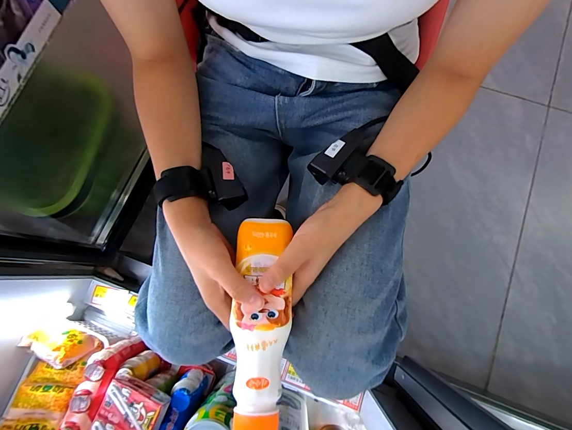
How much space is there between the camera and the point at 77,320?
602mm

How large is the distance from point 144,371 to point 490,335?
2.572 ft

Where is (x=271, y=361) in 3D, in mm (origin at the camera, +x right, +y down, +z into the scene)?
(-13, 131, 265)

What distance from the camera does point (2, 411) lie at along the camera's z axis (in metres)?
0.52

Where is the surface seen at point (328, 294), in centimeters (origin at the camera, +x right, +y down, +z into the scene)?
(4.5, 8.3, 31.1)

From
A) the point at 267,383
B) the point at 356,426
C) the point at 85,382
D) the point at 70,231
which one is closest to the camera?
the point at 267,383

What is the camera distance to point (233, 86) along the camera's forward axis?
36.7 cm

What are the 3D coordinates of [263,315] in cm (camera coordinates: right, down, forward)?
(-2.1, 9.2, 27.0)

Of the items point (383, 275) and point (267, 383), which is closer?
point (267, 383)

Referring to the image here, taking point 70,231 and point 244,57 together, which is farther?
point 70,231

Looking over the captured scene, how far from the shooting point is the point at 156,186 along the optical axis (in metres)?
0.31

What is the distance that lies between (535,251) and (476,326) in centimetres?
26.0

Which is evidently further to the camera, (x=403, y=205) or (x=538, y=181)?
(x=538, y=181)

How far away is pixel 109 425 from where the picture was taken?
41.9 centimetres

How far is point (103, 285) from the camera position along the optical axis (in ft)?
2.06

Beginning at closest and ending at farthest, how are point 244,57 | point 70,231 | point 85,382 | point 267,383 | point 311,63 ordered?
point 267,383 < point 311,63 < point 244,57 < point 85,382 < point 70,231

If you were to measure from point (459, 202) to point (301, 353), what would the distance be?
693 millimetres

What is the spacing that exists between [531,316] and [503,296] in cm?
8.0

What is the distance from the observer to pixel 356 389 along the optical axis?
0.992ft

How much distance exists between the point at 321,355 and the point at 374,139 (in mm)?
249

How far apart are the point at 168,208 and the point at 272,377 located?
0.19m

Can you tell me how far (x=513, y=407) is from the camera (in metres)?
0.69

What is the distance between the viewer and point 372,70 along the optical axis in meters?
0.35
